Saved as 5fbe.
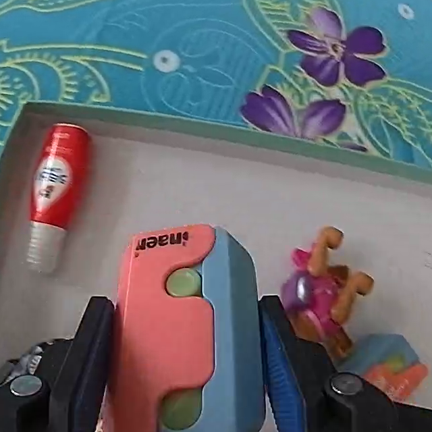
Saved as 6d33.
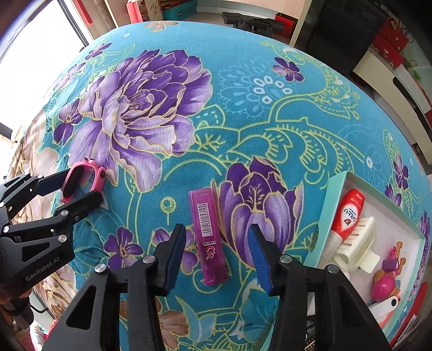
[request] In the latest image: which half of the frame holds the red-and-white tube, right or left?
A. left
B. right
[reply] B
